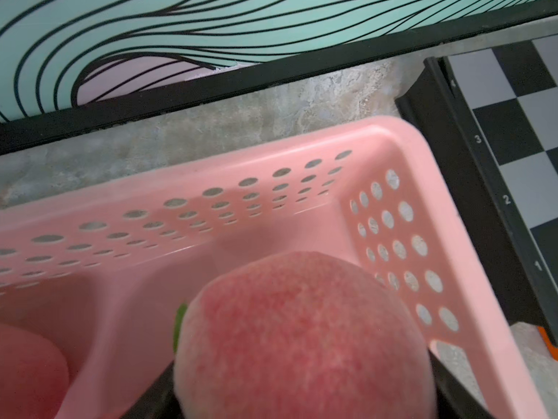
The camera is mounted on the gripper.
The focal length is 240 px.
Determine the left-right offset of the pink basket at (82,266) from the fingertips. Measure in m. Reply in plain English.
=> With respect to the gripper tips, the lateral displacement of the pink basket is 0.120 meters to the left.
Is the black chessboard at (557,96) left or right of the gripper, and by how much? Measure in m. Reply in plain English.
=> The arm's lateral step to align the jaws with the black chessboard is 0.184 meters to the right.
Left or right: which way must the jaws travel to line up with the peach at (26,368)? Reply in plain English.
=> In this image, the peach at (26,368) sits on the gripper's left.
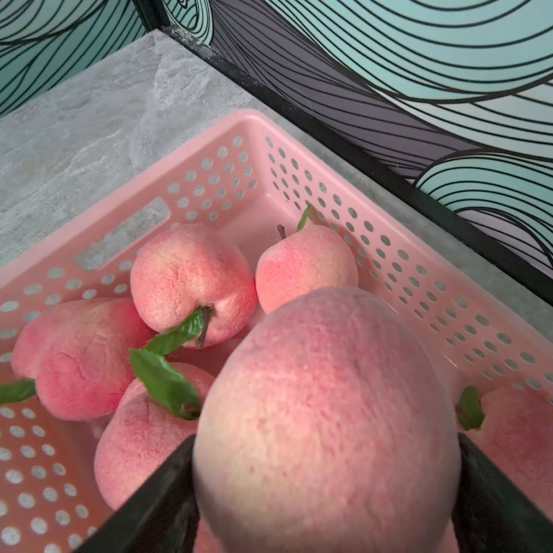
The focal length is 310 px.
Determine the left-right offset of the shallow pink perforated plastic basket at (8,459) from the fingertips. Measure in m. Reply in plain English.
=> With respect to the gripper tips, the lateral displacement of the shallow pink perforated plastic basket is 0.168 meters to the left.
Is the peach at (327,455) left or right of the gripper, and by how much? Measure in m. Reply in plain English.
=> The arm's lateral step to align the jaws with the peach at (327,455) is 0.002 meters to the right.
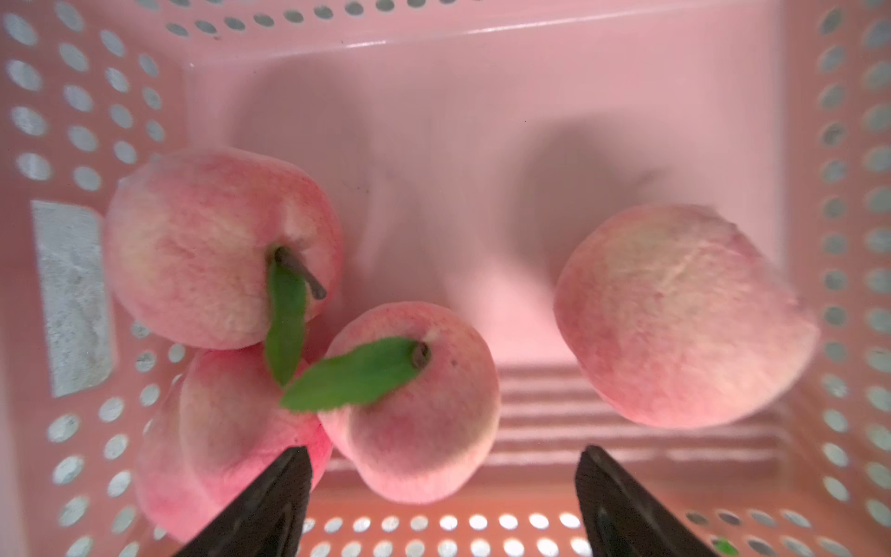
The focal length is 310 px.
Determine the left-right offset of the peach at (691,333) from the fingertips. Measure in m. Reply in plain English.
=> With respect to the gripper tips, the lateral displacement of the peach at (691,333) is 0.080 meters to the right.
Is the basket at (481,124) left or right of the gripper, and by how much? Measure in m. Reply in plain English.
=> The arm's lateral step to align the jaws with the basket is 0.022 meters to the right.
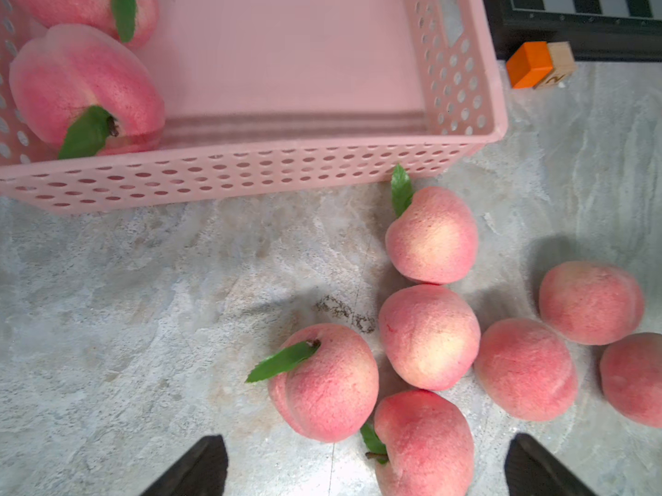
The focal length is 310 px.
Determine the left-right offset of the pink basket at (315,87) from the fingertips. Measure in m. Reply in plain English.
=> With respect to the gripper tips, the lateral displacement of the pink basket is 0.044 meters to the left.
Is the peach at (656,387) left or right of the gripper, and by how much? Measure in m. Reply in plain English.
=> The arm's lateral step to align the jaws with the peach at (656,387) is 0.264 meters to the right.
